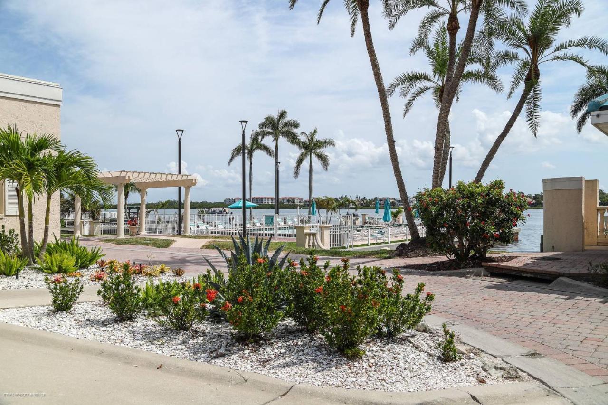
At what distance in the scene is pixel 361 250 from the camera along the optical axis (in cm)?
1891

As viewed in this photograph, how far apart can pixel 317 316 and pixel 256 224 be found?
26365 mm

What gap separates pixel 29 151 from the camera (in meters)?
9.57

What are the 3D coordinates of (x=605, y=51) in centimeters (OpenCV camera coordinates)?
(1186, -595, 1861)

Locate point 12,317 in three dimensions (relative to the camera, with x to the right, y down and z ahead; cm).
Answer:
(-378, 149, 614)

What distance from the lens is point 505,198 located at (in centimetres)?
1127

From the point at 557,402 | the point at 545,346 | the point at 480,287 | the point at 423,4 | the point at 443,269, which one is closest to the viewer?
the point at 557,402

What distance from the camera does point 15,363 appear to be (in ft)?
14.8

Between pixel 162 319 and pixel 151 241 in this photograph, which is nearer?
pixel 162 319

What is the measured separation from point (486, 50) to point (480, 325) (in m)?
17.1

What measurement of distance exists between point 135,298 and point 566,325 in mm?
5361

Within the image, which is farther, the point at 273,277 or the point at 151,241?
the point at 151,241

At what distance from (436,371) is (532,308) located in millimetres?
3408

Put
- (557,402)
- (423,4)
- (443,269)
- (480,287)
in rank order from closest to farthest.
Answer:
1. (557,402)
2. (480,287)
3. (443,269)
4. (423,4)

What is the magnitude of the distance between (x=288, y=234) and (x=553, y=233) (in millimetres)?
15040

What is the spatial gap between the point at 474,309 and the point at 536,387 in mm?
2968

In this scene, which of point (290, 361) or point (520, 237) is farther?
point (520, 237)

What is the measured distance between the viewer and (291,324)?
5570mm

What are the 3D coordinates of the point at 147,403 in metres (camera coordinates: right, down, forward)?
(-1.22, 1.57, 3.68)

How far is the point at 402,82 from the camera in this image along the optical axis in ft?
69.7

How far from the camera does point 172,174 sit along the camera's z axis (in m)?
24.7

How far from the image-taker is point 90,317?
6102 millimetres

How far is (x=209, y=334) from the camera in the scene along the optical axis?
519 centimetres
